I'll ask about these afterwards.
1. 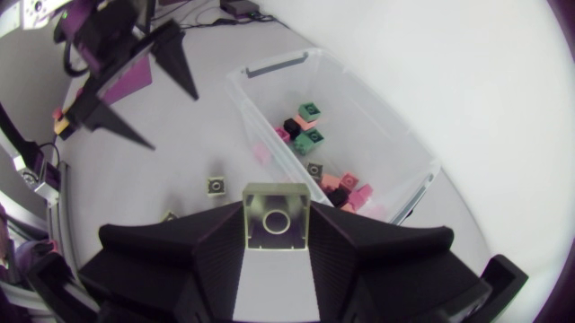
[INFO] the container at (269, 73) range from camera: 31.1 cm.
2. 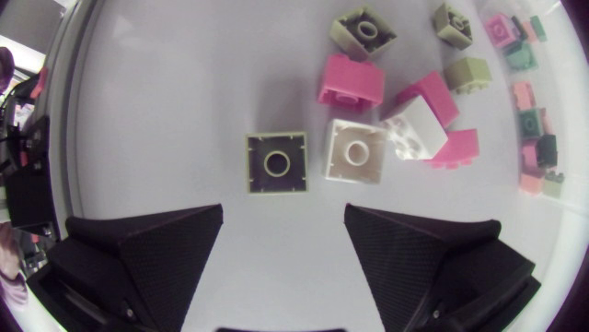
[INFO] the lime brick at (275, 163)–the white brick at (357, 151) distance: 4.4 cm.
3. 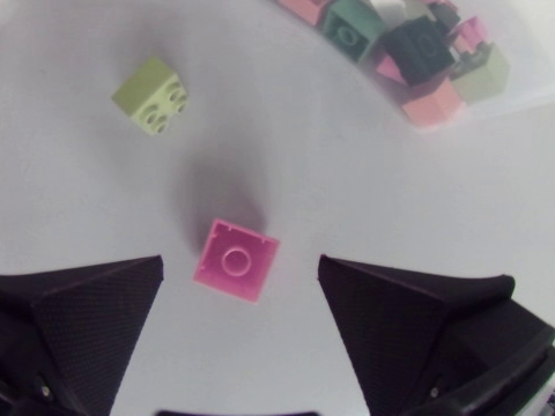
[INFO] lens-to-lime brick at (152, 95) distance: 10.5 cm.
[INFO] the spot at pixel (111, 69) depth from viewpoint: 13.3 cm.
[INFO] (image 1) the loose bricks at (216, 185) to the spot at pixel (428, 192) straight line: 47.3 cm.
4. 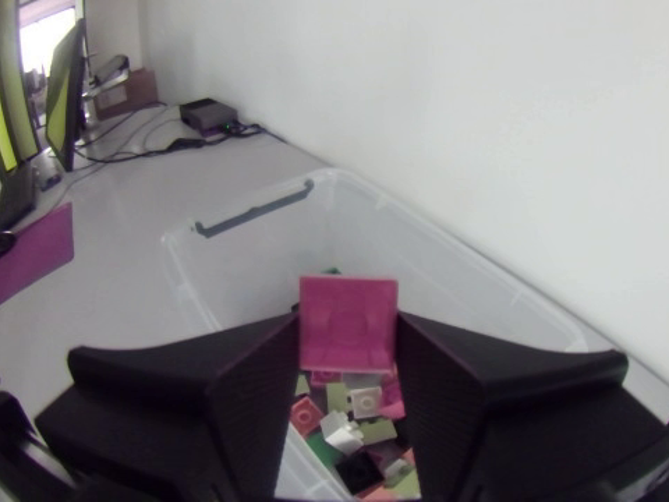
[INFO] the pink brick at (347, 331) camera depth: 10.8 cm.
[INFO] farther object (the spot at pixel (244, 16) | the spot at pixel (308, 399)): The spot at pixel (244, 16).
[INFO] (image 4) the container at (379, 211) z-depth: 25.5 cm.
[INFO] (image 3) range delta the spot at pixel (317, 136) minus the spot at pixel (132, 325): 6.4 cm.
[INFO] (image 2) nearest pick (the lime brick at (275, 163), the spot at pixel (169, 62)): The lime brick at (275, 163).
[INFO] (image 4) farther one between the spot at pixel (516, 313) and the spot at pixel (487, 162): The spot at pixel (487, 162).
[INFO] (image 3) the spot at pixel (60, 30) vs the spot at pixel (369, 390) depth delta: 5.4 cm.
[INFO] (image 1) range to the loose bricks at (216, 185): 34.3 cm.
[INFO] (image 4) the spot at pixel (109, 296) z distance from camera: 38.9 cm.
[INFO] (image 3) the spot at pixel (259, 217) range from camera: 14.1 cm.
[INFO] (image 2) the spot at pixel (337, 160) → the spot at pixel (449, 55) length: 15.0 cm.
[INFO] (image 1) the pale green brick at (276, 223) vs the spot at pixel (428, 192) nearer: The pale green brick at (276, 223).
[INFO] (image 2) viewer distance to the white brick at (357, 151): 10.9 cm.
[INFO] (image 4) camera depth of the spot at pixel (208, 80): 99.8 cm.
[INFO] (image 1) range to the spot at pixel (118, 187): 33.0 cm.
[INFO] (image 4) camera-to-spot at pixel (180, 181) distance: 63.0 cm.
